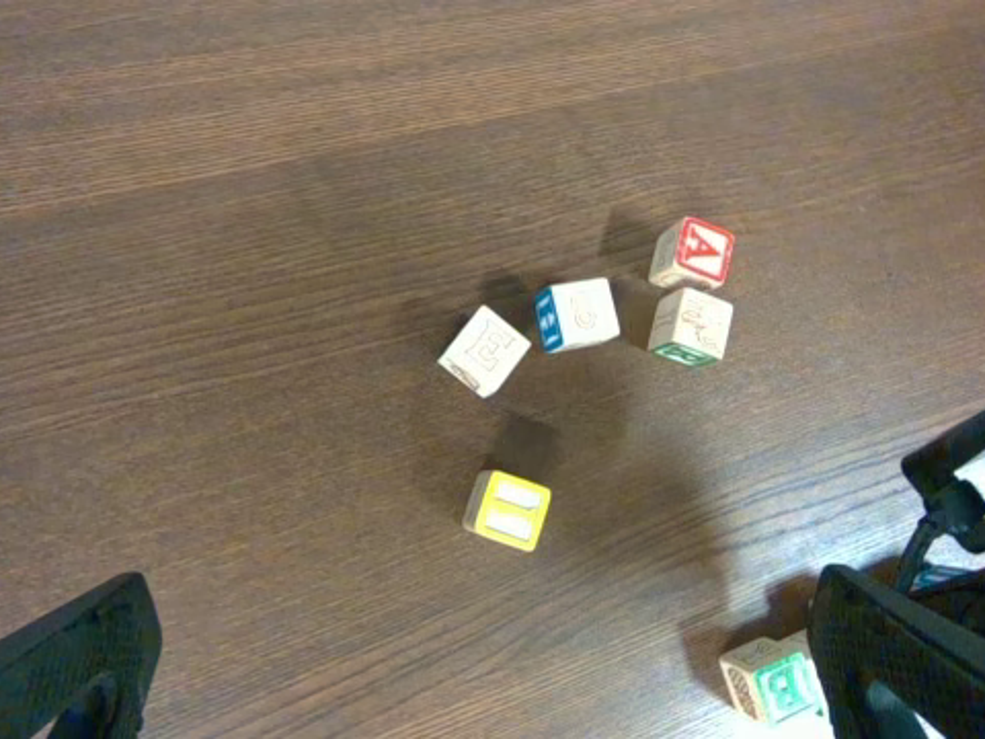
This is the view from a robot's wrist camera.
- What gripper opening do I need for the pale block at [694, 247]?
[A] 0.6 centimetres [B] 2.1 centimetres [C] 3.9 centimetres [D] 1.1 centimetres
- C
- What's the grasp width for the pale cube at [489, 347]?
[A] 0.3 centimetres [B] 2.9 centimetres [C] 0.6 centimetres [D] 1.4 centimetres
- B
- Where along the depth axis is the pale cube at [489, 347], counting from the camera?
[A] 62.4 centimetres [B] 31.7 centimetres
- B
